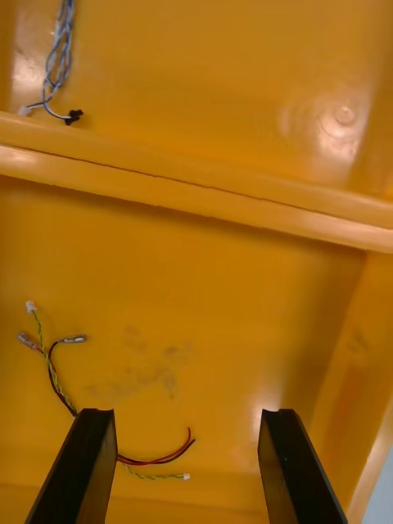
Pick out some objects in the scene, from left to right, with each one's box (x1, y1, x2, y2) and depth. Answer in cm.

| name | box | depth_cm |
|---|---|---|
| yellow plastic bin | [0, 0, 393, 524] | 24.1 |
| blue white twisted cable | [18, 0, 79, 123] | 21.0 |

